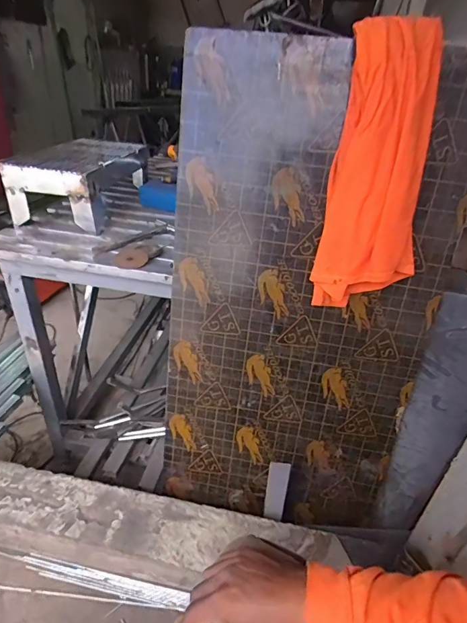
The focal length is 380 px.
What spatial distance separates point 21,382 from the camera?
113.7 centimetres

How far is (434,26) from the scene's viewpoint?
58.6 cm

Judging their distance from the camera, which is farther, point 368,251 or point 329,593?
point 368,251

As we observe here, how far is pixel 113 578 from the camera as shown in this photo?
2.830 feet

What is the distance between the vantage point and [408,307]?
78.0 cm

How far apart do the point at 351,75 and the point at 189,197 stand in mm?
356

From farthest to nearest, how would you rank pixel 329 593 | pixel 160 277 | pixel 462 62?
pixel 160 277, pixel 462 62, pixel 329 593

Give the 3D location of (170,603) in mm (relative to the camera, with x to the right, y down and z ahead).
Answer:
(-136, 631, 818)

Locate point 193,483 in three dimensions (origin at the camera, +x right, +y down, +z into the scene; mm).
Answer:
(-108, 459, 1014)

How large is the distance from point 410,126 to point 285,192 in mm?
234

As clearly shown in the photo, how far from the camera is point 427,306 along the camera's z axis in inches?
30.54

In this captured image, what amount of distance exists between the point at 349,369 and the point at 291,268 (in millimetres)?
262

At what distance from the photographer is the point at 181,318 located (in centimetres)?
86.6

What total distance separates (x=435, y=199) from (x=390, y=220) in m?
0.100

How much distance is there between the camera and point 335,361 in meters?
0.841

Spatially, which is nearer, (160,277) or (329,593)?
(329,593)

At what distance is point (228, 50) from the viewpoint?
0.667 metres

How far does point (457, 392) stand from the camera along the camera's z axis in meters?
0.831

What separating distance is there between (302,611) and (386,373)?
567mm

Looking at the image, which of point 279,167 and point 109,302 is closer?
point 279,167

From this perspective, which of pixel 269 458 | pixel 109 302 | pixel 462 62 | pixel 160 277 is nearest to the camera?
pixel 462 62

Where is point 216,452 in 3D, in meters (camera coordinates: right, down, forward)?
(-0.045, 0.361, 0.972)

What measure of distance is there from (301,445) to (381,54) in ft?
2.647
